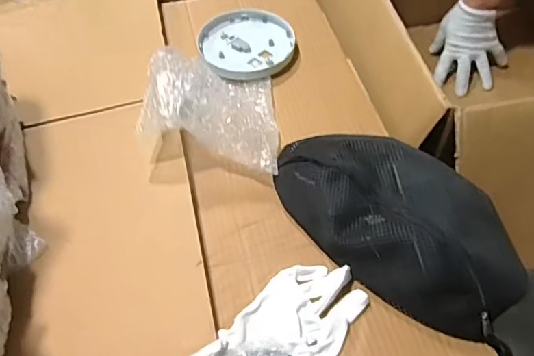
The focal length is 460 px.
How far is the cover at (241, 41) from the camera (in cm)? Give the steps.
Opposite edges: (197, 44), (296, 44)
True size ≈ 14.3 cm
Size in pixels = 296 - 197 = 99 px
Depth = focal length * true size / size in pixels = 460 * 14.3 / 99 = 66.4 cm
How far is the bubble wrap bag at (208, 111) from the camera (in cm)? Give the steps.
Opposite edges: (145, 92), (279, 136)
True size ≈ 17.0 cm
Size in pixels = sqrt((279 - 145)^2 + (136 - 92)^2) = 141 px
Depth = focal length * true size / size in pixels = 460 * 17.0 / 141 = 55.5 cm
